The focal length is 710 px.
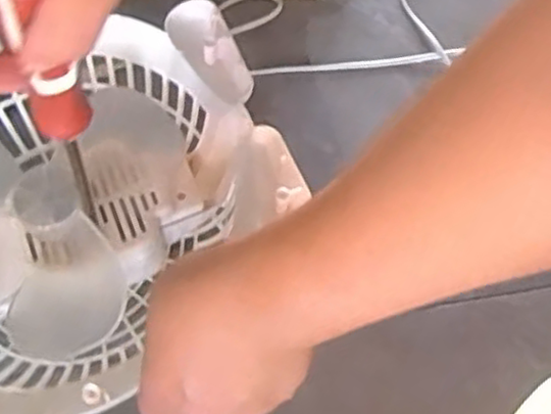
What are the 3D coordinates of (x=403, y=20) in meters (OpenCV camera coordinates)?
(0.110, -0.159, 0.585)

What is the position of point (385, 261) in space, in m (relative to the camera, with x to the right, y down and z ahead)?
(0.036, 0.017, 0.232)

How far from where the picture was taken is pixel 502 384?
0.443 m

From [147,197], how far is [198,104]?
0.225ft

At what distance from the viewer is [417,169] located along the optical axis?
0.696ft

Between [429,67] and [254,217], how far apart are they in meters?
0.227

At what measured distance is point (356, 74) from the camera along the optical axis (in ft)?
1.884

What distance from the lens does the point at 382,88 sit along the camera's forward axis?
56.4 centimetres

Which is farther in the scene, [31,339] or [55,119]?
[31,339]

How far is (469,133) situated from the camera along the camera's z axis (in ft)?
0.645

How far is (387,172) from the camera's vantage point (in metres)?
0.225

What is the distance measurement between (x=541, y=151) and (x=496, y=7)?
0.483 metres

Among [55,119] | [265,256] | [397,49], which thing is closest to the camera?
[265,256]

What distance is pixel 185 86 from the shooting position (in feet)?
1.490

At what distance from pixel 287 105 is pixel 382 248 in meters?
0.359

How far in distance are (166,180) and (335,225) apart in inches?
9.15

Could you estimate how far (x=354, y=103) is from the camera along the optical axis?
1.864ft

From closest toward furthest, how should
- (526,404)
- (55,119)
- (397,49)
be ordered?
(55,119)
(526,404)
(397,49)

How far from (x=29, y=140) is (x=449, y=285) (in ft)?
1.194

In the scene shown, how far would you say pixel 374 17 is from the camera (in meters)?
0.597

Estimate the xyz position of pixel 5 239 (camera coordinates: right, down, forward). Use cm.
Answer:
(-16.4, 1.7, 45.9)

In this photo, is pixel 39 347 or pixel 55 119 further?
pixel 39 347
